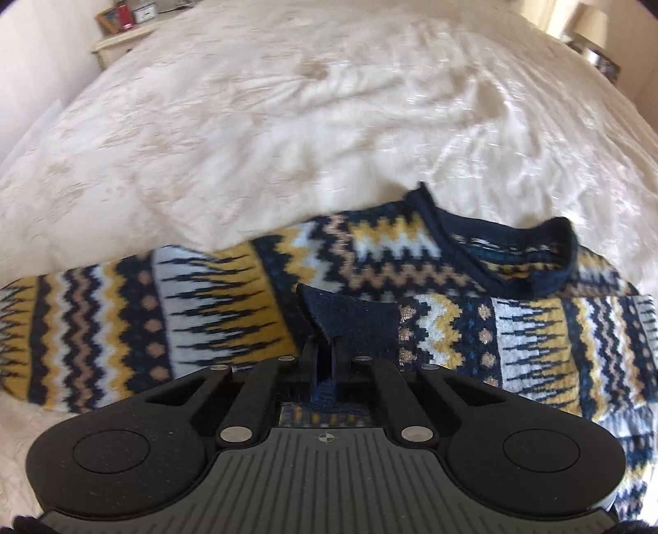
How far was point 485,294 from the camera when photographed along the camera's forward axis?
22.6 cm

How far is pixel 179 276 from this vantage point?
20.0 centimetres

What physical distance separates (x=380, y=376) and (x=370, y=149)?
264mm

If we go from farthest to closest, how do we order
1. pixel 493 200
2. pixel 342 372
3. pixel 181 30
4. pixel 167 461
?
pixel 181 30 → pixel 493 200 → pixel 342 372 → pixel 167 461

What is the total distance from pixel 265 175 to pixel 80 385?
0.247 m

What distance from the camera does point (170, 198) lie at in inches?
10.07

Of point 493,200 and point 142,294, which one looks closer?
point 142,294

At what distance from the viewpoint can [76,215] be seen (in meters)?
0.235

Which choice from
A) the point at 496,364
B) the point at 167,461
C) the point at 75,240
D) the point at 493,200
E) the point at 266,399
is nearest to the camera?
the point at 167,461

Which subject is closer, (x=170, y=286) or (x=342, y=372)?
(x=342, y=372)

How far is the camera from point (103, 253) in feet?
0.729

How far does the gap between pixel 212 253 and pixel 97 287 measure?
0.104m

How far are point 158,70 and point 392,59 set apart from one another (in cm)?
42.1

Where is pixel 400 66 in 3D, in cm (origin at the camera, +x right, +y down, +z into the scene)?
(12.8, -35.3, 42.3)

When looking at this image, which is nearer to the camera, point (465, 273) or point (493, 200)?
point (465, 273)

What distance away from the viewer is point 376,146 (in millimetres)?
301

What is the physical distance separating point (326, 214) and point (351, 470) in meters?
0.221

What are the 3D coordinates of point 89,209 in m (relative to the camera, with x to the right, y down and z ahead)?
(-0.244, -0.066, 0.242)

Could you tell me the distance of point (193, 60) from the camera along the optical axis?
0.411m

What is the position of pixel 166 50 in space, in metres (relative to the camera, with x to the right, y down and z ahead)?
(-0.330, -0.463, 0.442)

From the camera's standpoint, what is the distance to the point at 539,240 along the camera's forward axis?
0.834ft

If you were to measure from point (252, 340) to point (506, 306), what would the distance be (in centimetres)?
19.3

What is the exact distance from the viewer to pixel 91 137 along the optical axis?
29.9cm
